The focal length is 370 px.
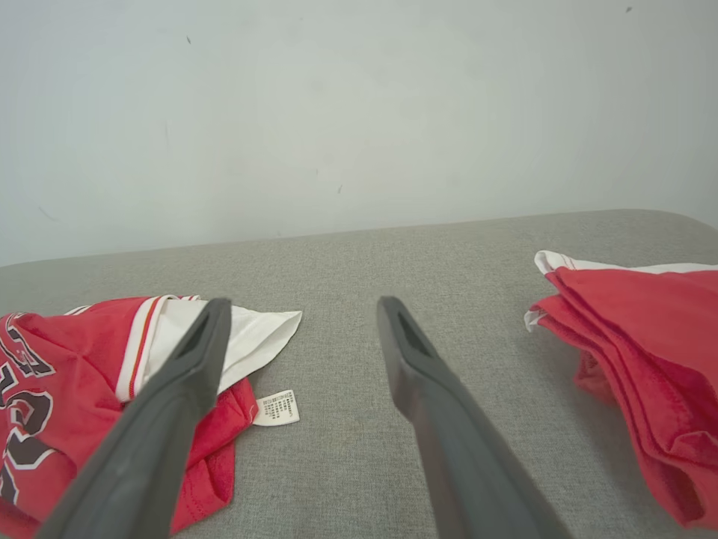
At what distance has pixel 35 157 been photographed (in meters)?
0.567

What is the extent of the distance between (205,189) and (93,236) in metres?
0.266

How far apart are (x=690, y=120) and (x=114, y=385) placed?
732 mm

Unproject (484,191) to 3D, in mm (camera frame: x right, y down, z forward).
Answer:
(191, -121, 591)

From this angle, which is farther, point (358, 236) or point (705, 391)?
point (358, 236)

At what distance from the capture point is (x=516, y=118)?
532 millimetres

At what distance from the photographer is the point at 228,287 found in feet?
1.185

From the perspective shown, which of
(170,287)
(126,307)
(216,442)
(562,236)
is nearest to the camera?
(216,442)

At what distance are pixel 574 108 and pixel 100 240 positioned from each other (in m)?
0.813

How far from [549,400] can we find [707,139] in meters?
0.541

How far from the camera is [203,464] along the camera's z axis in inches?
8.14

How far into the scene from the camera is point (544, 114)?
20.79 inches

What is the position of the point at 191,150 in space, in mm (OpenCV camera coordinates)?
(-266, -190, 559)

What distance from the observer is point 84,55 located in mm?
484

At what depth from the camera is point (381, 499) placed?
199 mm

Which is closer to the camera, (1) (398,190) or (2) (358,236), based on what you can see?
(2) (358,236)

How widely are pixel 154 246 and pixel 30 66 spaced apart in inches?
13.24

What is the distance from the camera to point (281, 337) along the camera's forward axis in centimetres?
28.8

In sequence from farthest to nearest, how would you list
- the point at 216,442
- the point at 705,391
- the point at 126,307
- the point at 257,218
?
1. the point at 257,218
2. the point at 126,307
3. the point at 216,442
4. the point at 705,391

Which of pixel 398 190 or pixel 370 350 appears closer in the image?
pixel 370 350

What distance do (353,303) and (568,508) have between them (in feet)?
0.633

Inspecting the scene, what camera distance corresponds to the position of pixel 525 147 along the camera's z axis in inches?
21.82

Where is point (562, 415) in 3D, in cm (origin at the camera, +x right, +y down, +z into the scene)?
(12.1, 8.7, 23.3)
